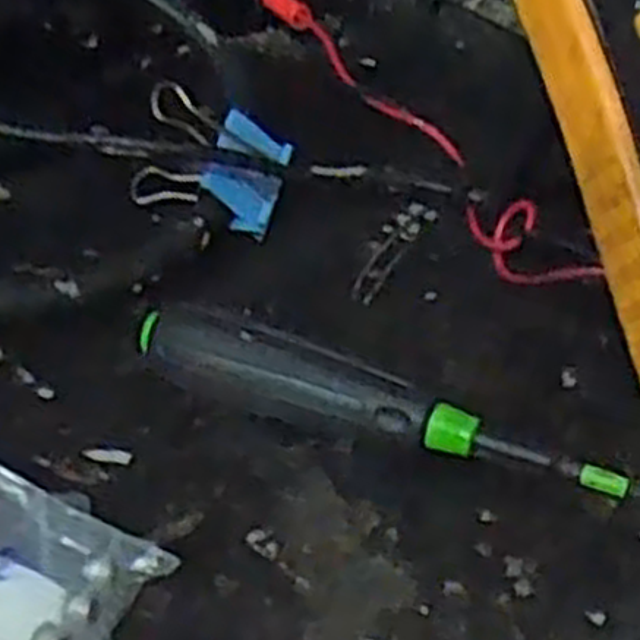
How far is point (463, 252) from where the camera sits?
38.5 cm

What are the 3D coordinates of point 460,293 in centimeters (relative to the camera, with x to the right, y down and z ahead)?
(4.5, -0.8, 37.0)

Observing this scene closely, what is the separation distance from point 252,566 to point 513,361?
106 mm

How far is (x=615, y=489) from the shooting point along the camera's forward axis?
281 millimetres

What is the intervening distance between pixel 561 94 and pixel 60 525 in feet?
0.56

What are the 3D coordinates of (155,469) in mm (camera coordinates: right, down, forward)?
(-43, 40, 306)

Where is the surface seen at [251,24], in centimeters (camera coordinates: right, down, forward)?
(-3.1, -13.5, 54.0)

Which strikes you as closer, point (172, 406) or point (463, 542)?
point (463, 542)

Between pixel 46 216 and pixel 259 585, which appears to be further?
pixel 46 216

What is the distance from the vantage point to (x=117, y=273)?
371 millimetres

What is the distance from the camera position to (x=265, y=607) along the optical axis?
266 millimetres

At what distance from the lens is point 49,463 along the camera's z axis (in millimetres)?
310

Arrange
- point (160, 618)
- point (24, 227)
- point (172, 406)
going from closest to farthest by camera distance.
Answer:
1. point (160, 618)
2. point (172, 406)
3. point (24, 227)

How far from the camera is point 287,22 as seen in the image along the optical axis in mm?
517

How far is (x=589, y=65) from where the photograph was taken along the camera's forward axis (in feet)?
0.98

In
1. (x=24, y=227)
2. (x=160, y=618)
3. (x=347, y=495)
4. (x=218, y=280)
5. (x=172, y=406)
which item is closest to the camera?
(x=160, y=618)

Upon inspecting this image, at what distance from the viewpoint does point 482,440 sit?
0.962 ft

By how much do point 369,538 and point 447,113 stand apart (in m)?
0.25

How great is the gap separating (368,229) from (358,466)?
0.393 ft

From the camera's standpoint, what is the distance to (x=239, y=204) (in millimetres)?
396

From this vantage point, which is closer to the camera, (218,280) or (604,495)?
(604,495)

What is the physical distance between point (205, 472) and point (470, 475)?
0.07m

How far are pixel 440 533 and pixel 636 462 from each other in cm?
6.1
